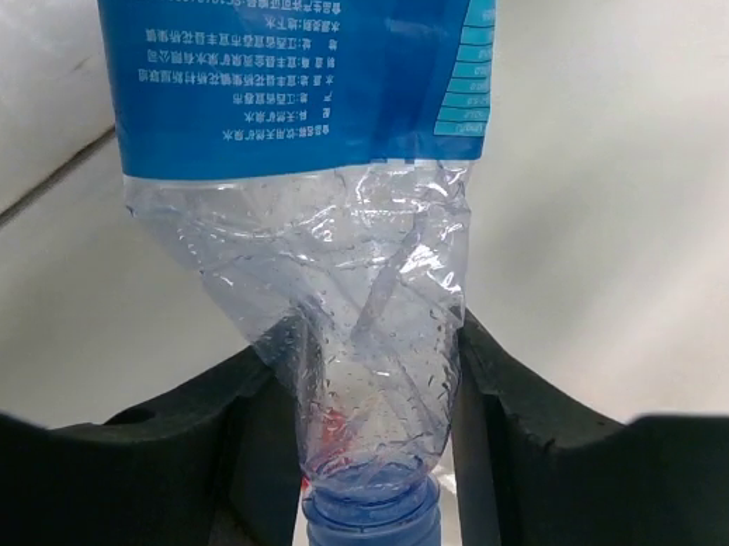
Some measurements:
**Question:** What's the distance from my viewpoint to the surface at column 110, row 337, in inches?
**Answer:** Its depth is about 9 in.

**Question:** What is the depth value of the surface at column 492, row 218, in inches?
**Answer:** I'd estimate 10 in.

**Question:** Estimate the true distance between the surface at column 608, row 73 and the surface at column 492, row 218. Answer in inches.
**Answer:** Somewhere around 4 in.

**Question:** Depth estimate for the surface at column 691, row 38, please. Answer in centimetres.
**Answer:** Looks like 27 cm.

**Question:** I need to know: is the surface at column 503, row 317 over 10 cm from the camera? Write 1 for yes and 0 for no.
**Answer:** 1

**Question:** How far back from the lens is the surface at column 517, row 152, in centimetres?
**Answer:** Estimated at 26 cm.

